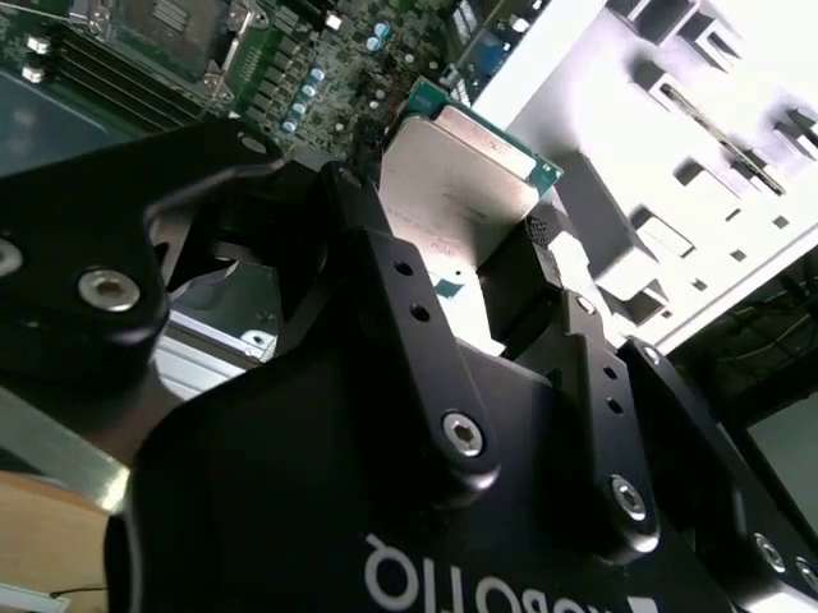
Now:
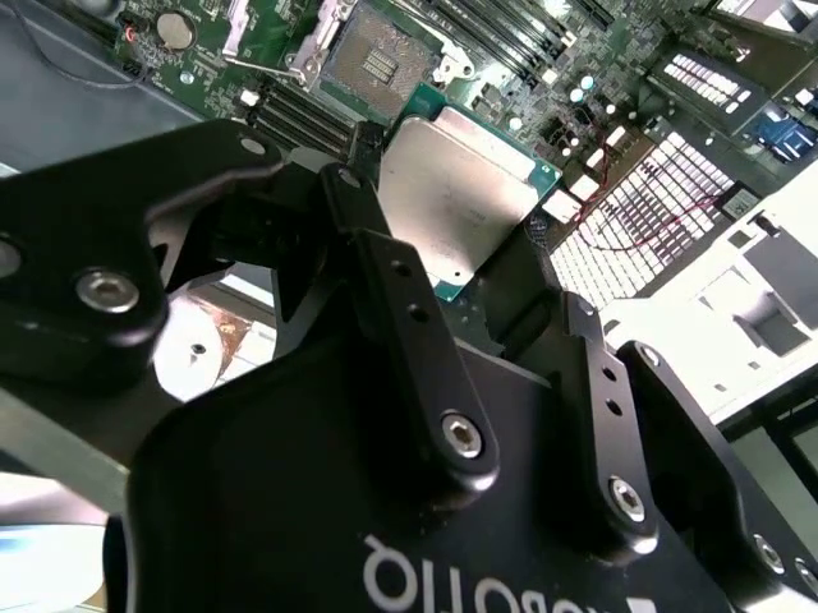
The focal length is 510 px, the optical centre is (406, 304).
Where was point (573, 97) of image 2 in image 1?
[369, 46]
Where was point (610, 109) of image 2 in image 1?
[411, 58]
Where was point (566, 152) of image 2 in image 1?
[375, 105]
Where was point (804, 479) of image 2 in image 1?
[755, 469]
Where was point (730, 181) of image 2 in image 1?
hidden
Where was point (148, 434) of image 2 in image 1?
on the gripper
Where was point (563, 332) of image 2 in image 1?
on the gripper
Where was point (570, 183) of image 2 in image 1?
hidden
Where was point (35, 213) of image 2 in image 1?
on the gripper
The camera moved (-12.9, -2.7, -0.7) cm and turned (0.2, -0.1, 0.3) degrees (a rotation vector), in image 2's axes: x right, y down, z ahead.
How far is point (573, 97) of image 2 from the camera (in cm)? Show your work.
Same point in image 1: (369, 46)
Lens distortion: small
Corrected for the turn = (369, 46) rotated by (-0.2, 0.1, -0.3) degrees = (369, 48)
Parallax in x = 369 − 573 = -204 px
Pixels from centre = 369 − 406 = -37 px
Depth = (focal length × move right − pixels from centre × move ahead) / parallax = (510 × (-12.9) − (-37) × (-0.7)) / (-204) = (-6579 − 25.9) / (-204) = -6604.9 / (-204) = 32.4 cm
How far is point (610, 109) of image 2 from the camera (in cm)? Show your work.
Same point in image 1: (411, 58)
Lens distortion: small
Corrected for the turn = (411, 58) rotated by (-0.2, 0.1, -0.3) degrees = (411, 60)
Parallax in x = 411 − 610 = -199 px
Pixels from centre = 411 − 406 = 5 px
Depth = (focal length × move right − pixels from centre × move ahead) / parallax = (510 × (-12.9) − 5 × (-0.7)) / (-199) = (-6579 − (-3.5)) / (-199) = -6575.5 / (-199) = 33.0 cm
